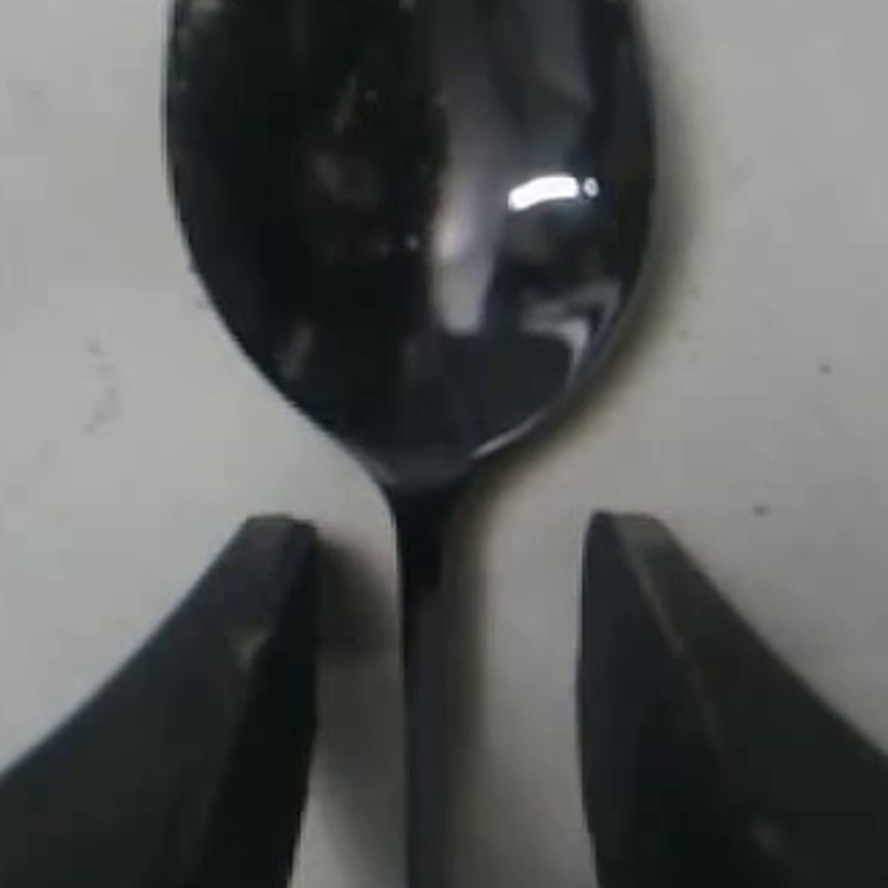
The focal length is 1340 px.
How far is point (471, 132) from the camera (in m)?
0.10
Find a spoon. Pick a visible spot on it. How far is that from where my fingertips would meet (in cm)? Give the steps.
Where the fingertips would meet: at (455, 611), depth ≈ 12.0 cm
Spoon: at (411, 170), depth ≈ 10.5 cm
Forward = object depth - fingertip depth = 10.5 - 12.0 = -1.5 cm
Right of the fingertips ≈ -0.3 cm
Down from the fingertips ≈ -3.8 cm
Total distance = √(forward² + right² + down²) = √((-1.5)² + (-0.3)² + (-3.8)²) = 4.1 cm
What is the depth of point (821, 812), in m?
0.07
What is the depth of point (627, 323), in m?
0.12
